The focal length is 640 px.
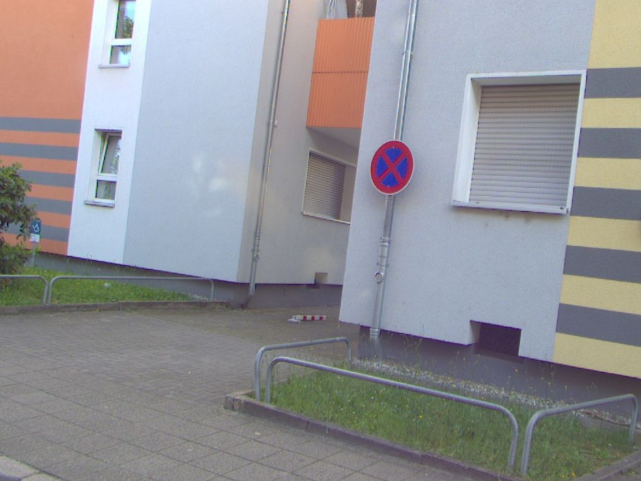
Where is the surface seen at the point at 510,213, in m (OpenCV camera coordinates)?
(1.95, -0.27, 6.44)

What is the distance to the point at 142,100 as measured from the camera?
13.6 meters

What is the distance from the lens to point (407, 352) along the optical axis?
7.22m

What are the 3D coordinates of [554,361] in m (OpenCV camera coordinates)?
(2.30, 1.14, 6.04)

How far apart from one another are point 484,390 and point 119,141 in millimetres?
10722

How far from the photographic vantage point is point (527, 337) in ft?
20.4

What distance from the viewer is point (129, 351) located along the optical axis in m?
7.65

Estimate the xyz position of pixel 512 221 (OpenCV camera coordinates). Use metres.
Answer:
(1.98, -0.18, 6.42)

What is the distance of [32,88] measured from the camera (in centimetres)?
1546

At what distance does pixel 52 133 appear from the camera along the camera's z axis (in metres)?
15.0

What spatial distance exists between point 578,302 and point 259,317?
691 centimetres

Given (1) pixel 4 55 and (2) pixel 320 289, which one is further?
(1) pixel 4 55

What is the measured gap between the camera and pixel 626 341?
562cm

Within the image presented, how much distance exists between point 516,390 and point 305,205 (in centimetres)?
866

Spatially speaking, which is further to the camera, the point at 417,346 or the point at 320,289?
the point at 320,289

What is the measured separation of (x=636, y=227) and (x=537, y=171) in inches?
49.2

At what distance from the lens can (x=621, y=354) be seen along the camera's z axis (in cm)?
568

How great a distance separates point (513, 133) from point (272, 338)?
4609 mm

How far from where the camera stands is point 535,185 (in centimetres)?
661

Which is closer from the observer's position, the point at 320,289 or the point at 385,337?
the point at 385,337

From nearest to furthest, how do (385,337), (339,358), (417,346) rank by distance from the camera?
(417,346), (385,337), (339,358)

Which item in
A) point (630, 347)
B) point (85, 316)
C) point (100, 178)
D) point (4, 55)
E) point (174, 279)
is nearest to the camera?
point (630, 347)

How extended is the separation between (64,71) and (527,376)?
40.8 feet
